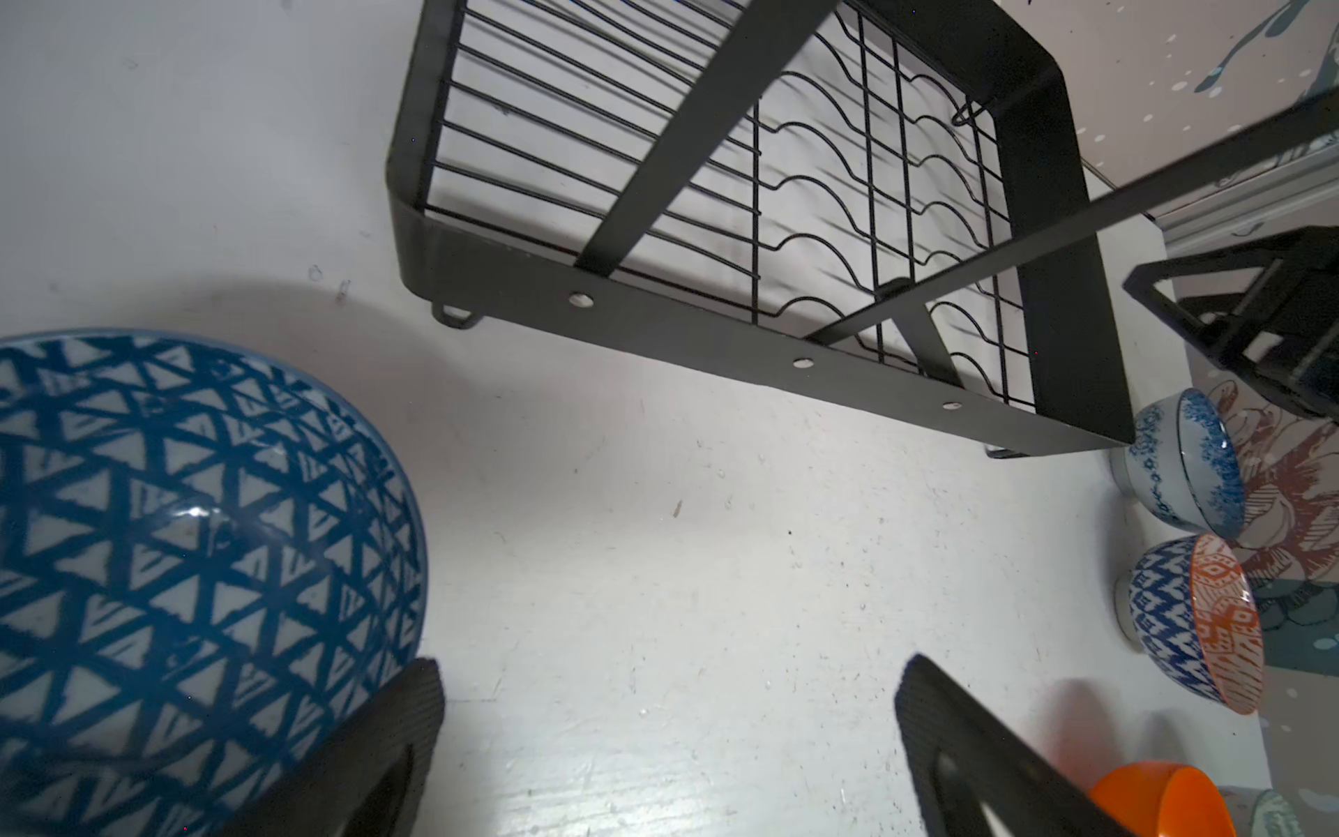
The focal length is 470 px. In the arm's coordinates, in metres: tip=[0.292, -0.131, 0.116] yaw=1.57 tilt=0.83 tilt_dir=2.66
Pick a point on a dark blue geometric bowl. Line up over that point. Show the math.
Dark blue geometric bowl: at (180, 565)
Where the gripper would land: (539, 610)
Error right in the image ≈ -0.106 m
Error up in the image ≈ 0.019 m
Image right, in the arm's axes = (cos(yaw), sin(yaw)) = (cos(1.57), sin(1.57)) = (0.001, 1.000)
Image up, in the arm's axes = (-sin(yaw), cos(yaw)) = (-1.000, 0.001)
Move = error right × image right + error up × image up = -0.106 × (0.001, 1.000) + 0.019 × (-1.000, 0.001) = (-0.019, -0.106) m
Target = tip + move = (0.292, -0.131) + (-0.019, -0.106) = (0.273, -0.237) m
Distance to move = √((-0.019)² + (-0.106)²) = 0.108 m
Lined up before the move (within 0.02 m)? 0.108 ≥ 0.02, so no
